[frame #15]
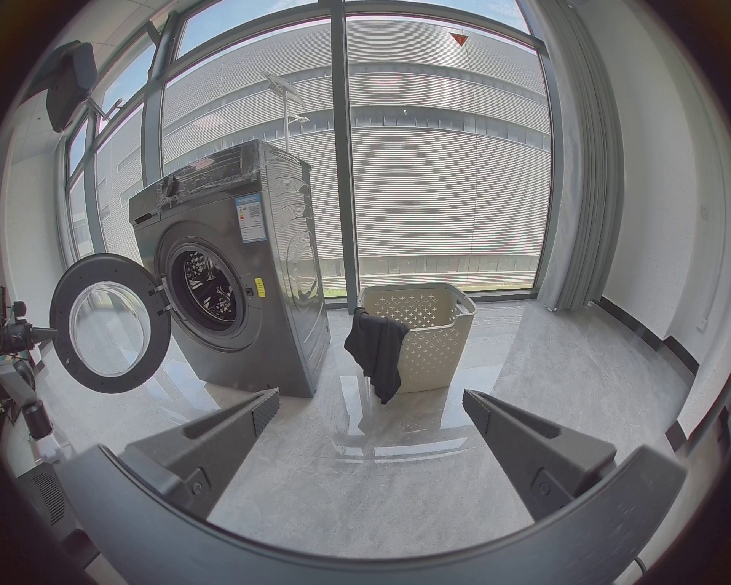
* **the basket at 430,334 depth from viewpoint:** 57.2 centimeters
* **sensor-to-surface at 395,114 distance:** 88.0 centimeters
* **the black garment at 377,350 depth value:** 54.6 centimeters
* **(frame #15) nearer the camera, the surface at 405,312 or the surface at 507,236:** the surface at 405,312
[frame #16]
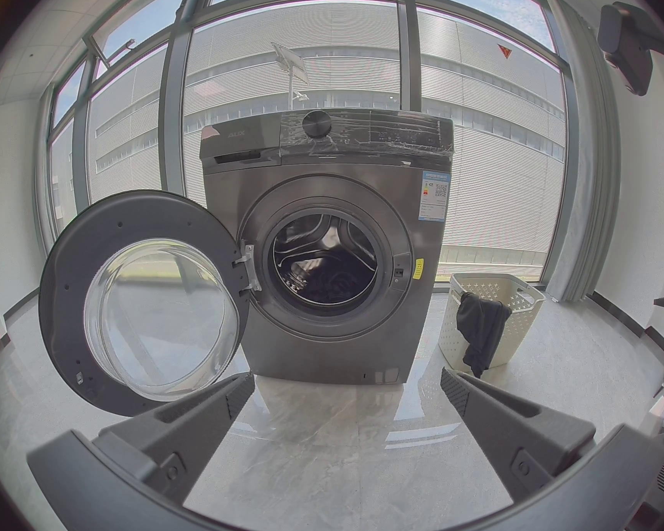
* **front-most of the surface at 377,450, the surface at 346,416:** the surface at 377,450
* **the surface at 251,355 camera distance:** 64.2 centimeters
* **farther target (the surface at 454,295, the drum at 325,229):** the surface at 454,295
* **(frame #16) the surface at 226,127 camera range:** 37.8 centimeters
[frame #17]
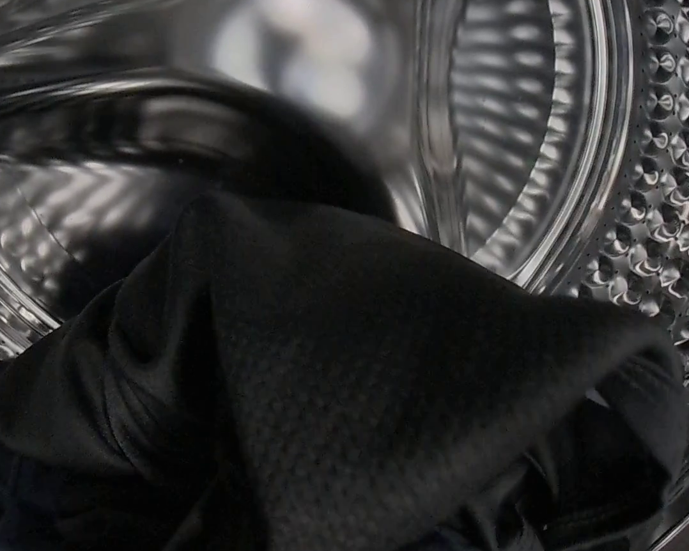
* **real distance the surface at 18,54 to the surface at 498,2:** 24.7 centimeters
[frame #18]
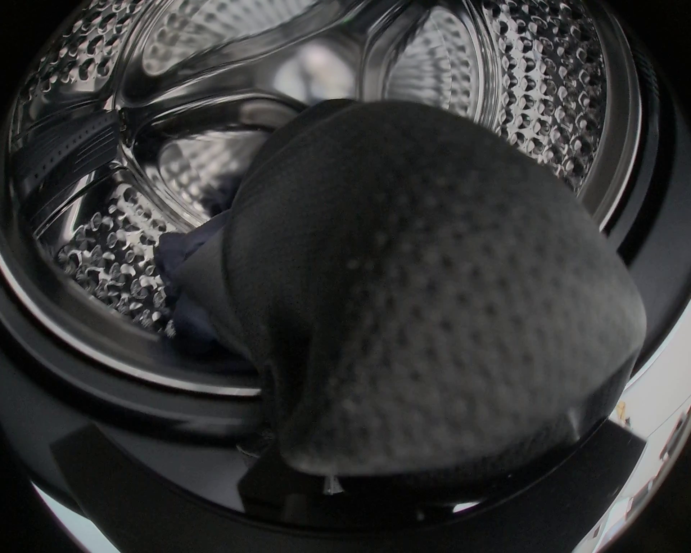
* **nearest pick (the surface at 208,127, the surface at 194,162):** the surface at 208,127
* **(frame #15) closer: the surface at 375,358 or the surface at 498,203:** the surface at 375,358
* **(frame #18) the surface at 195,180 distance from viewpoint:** 18.8 centimeters
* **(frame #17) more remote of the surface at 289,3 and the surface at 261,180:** the surface at 261,180
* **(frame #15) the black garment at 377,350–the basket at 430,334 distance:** 16.8 centimeters
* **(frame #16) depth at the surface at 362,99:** 93.3 centimeters
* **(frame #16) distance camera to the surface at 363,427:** 51.0 centimeters
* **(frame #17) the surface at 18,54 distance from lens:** 9.1 centimeters
